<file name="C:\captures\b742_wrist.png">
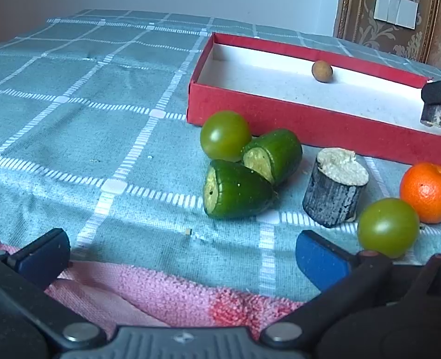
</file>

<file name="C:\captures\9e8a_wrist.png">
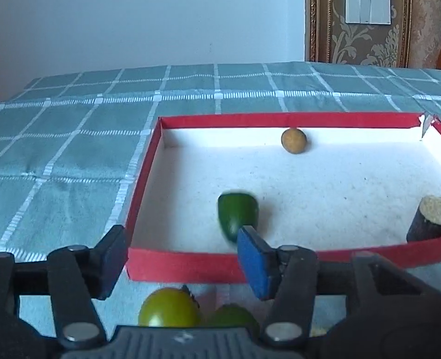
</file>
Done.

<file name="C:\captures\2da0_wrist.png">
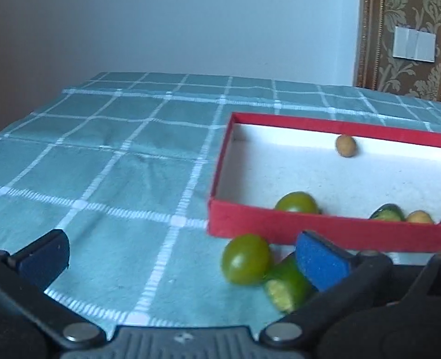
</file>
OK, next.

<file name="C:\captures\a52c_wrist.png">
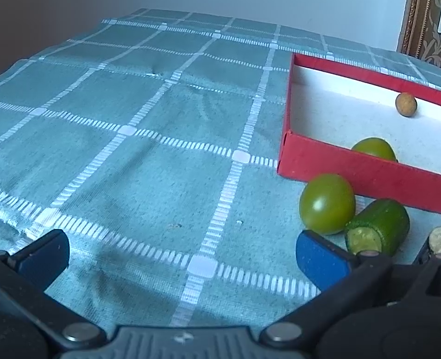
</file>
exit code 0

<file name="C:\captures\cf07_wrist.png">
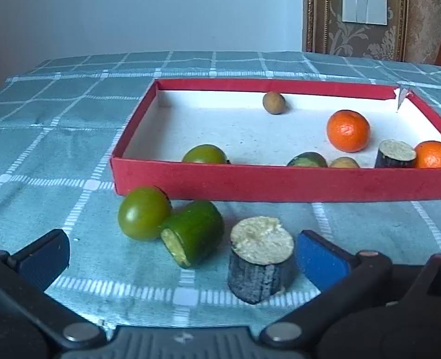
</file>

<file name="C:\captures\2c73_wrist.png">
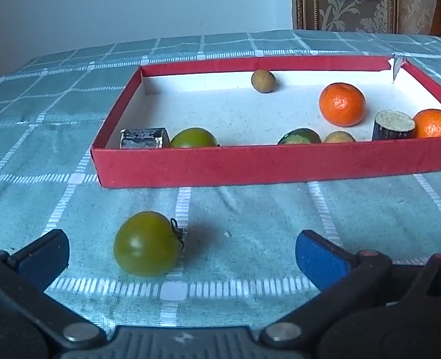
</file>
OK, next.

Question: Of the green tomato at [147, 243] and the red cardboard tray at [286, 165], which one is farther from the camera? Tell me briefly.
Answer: It would be the red cardboard tray.

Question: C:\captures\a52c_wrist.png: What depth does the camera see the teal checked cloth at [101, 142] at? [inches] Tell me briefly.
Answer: 9 inches.

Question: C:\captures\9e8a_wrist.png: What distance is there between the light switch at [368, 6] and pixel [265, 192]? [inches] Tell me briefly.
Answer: Roughly 31 inches in a straight line.

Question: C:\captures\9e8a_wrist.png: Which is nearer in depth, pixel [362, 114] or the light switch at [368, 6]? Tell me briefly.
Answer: Pixel [362, 114] is the nearer one.

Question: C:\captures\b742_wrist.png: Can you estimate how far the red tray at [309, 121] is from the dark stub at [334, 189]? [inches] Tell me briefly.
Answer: Approximately 3 inches.

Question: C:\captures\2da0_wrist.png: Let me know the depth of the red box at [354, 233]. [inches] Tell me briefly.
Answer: The red box at [354, 233] sits about 9 inches away.

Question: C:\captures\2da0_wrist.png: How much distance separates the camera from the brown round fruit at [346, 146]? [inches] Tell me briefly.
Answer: That's 15 inches.

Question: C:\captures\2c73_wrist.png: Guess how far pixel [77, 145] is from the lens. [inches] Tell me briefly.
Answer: It's 12 inches away.

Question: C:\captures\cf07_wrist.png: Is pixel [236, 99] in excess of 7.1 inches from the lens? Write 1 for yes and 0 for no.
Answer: 1

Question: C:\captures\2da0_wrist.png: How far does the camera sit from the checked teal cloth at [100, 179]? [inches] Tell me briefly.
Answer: Depth: 13 inches.

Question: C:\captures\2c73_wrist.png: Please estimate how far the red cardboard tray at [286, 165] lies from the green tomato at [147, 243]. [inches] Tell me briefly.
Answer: roughly 4 inches

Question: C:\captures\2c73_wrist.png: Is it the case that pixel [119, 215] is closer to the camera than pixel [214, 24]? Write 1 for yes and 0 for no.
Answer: 1

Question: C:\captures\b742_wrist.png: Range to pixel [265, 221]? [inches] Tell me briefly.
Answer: Approximately 7 inches.

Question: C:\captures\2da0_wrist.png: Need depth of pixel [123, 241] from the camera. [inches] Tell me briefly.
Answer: Pixel [123, 241] sits about 10 inches away.

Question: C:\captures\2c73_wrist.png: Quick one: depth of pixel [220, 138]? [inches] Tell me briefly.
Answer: Looks like 11 inches.

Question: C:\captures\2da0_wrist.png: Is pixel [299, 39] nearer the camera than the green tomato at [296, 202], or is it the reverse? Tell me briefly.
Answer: The green tomato at [296, 202], by the look of it.

